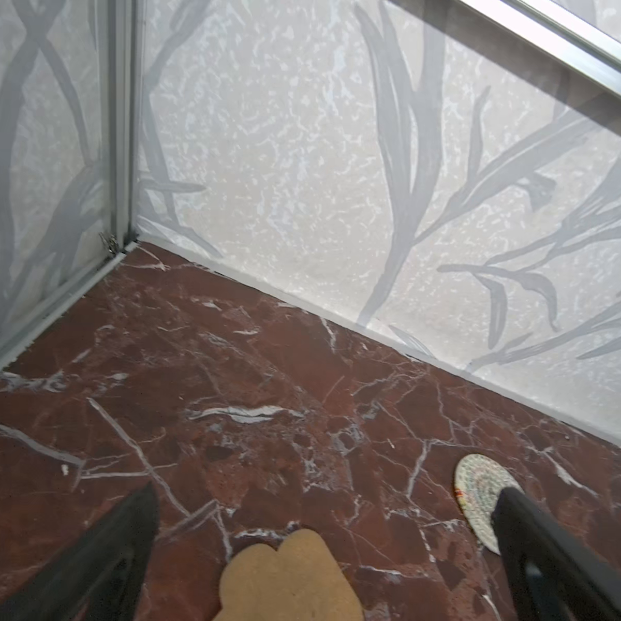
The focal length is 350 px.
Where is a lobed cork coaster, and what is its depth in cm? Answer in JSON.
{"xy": [286, 585], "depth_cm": 28.2}
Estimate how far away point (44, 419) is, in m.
0.30
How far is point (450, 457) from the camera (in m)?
0.44
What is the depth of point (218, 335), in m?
0.43
